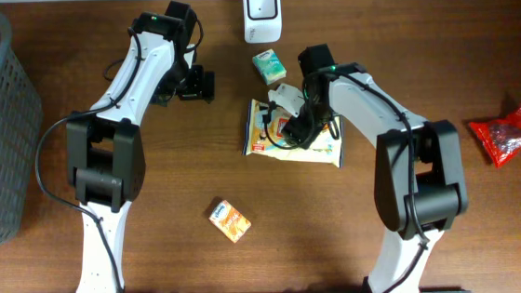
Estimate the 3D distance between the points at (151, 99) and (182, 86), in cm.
8.4
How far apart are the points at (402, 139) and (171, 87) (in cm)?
45.3
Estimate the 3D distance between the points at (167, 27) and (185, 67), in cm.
13.2
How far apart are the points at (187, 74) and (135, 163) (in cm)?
29.1
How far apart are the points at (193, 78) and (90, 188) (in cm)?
33.9
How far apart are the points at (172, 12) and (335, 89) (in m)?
0.318
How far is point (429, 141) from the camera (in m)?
0.539
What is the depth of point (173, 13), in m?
0.759
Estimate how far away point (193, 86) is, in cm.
83.5
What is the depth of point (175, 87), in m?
0.818
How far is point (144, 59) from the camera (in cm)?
62.5
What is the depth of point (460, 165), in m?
0.509
